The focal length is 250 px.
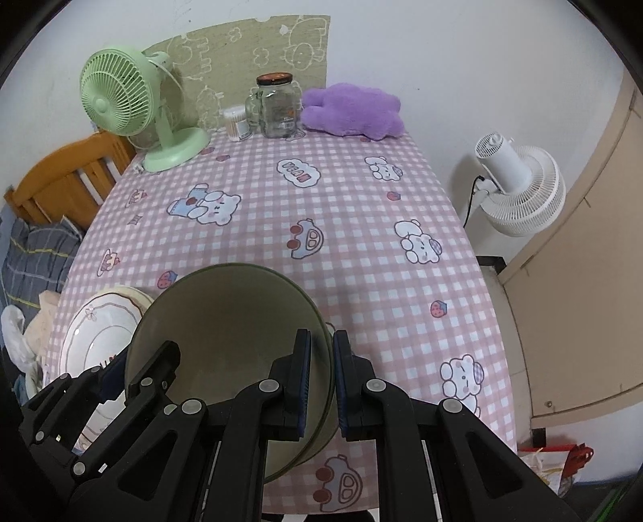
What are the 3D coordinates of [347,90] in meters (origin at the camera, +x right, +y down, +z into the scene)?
(0.058, -0.392, 0.414)

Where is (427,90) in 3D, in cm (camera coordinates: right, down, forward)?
(26.7, -45.8, 44.2)

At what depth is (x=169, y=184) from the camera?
0.392 metres

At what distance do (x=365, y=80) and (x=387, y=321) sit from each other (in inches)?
20.95

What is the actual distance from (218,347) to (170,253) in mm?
227

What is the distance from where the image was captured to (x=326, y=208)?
355 mm

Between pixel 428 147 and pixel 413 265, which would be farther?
pixel 428 147

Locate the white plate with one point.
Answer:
[96, 337]

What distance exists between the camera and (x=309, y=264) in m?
0.305

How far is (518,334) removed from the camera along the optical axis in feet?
3.261

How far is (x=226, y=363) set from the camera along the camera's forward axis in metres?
0.153

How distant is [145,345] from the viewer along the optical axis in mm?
124

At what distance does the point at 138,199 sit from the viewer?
37.4 centimetres

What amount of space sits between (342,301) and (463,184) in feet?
2.345

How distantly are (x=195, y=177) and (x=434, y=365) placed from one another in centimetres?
48.5

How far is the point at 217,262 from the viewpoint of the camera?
0.993ft

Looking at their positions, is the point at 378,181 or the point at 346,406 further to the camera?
the point at 378,181

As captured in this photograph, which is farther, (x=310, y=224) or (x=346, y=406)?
(x=310, y=224)
